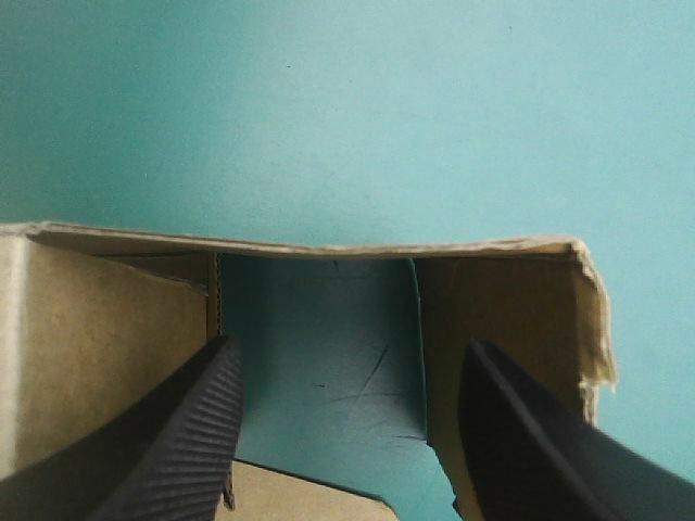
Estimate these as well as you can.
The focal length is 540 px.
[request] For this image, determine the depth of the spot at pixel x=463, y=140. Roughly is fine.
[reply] Depth: 28 centimetres.
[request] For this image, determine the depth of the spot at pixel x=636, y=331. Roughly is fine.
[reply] Depth: 29 centimetres.
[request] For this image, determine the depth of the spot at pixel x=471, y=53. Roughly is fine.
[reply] Depth: 28 centimetres.
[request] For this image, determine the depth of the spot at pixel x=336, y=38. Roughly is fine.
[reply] Depth: 28 centimetres.
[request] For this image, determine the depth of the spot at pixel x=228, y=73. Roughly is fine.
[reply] Depth: 28 centimetres.
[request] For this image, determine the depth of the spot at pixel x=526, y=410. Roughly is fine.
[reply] Depth: 9 centimetres.
